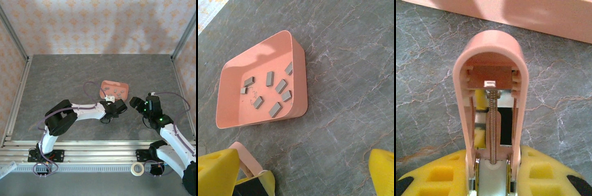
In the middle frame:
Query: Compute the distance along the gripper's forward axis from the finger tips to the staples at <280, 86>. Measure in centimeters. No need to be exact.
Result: 18 cm
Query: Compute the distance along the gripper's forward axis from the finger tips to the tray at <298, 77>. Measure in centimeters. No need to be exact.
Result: 14 cm
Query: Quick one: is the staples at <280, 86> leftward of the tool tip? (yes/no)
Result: yes
